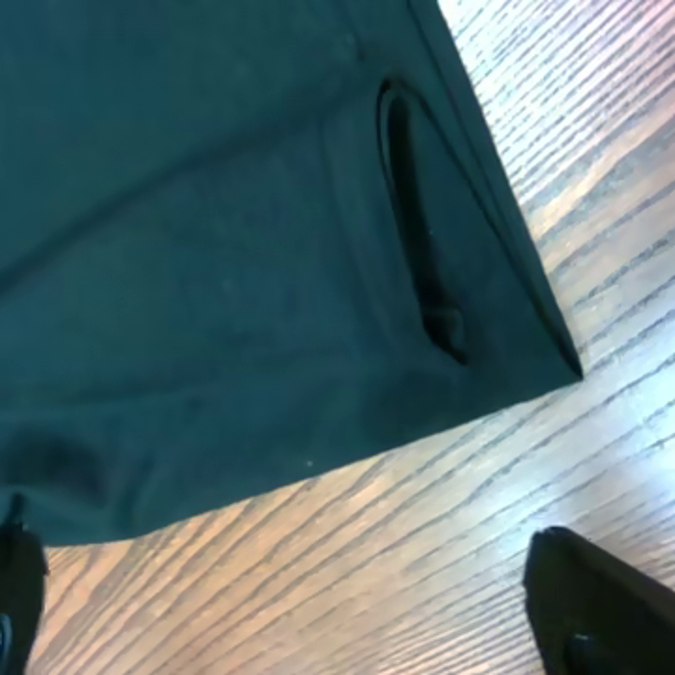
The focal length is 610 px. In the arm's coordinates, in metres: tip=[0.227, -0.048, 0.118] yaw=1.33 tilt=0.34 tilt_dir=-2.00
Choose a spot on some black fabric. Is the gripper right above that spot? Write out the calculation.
Black fabric: at (115, 270)
Where the gripper would land: (408, 311)
Gap right in the picture ≈ -0.118 m
Gap up in the picture ≈ 0.002 m
Picture right, in the arm's axes = (cos(yaw), sin(yaw)) = (cos(1.33), sin(1.33)) = (0.238, 0.971)
Picture up, in the arm's axes = (-sin(yaw), cos(yaw)) = (-0.971, 0.238)
Move = gap right × picture right + gap up × picture up = -0.118 × (0.238, 0.971) + 0.002 × (-0.971, 0.238) = (-0.030, -0.114) m
Goal = tip + move = (0.227, -0.048) + (-0.030, -0.114) = (0.197, -0.162) m
Length of the move = √((-0.030)² + (-0.114)²) = 0.118 m
Lined up (within 0.02 m)? 0.118 ≥ 0.02, so no
